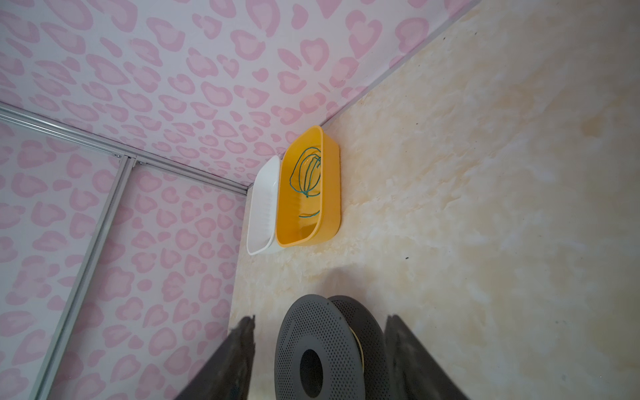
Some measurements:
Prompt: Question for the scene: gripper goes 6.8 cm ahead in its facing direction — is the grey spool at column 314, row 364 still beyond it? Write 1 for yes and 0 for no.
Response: 1

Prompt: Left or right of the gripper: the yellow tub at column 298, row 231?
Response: left

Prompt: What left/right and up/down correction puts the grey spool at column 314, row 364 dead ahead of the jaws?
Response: 0 cm to the left, 28 cm down

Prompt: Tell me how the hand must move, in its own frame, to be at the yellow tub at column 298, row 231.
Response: 4 cm to the left, 22 cm down, 39 cm forward

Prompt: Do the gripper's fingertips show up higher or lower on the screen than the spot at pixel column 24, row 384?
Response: higher

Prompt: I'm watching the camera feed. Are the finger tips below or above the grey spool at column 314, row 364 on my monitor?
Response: above

